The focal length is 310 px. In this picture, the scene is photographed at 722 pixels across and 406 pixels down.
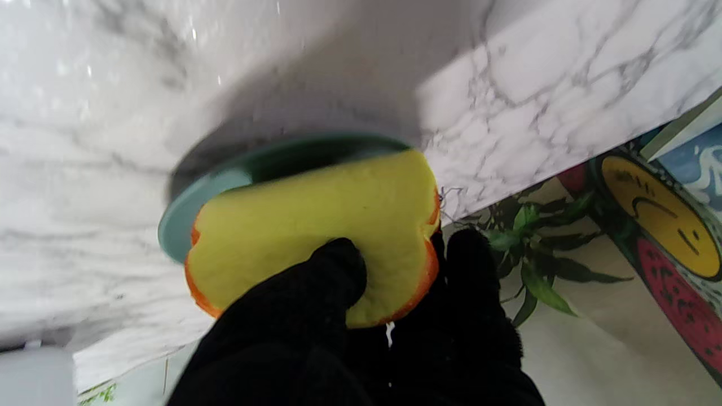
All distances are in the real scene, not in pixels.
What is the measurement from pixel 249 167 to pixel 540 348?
2.137 ft

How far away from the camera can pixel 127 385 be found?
84.1cm

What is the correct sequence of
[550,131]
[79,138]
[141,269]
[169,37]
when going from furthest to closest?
[550,131] → [141,269] → [79,138] → [169,37]

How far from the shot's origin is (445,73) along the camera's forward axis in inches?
6.46

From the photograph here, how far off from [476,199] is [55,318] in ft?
1.495

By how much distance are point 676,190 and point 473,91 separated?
0.672 metres

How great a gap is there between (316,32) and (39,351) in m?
0.387

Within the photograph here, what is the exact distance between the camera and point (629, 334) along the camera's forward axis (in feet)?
1.758

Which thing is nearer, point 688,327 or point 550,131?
point 550,131

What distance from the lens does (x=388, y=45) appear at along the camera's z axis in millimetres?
134

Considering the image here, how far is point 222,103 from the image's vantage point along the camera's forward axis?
0.131 metres

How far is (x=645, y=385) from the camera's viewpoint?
1.657 feet

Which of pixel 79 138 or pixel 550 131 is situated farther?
pixel 550 131

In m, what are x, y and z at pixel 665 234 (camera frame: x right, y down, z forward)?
(0.578, 0.034, 0.564)

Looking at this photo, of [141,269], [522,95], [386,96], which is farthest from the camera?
[141,269]

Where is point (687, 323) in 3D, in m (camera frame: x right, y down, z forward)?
(0.571, 0.185, 0.516)

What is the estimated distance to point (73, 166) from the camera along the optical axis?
131 mm

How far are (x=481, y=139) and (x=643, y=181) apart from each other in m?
0.595

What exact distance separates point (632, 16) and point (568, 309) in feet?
1.827

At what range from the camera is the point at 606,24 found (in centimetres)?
17.4

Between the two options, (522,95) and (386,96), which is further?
(522,95)

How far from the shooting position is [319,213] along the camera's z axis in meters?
0.116

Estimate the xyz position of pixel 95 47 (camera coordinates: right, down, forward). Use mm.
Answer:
(-81, -52, 95)
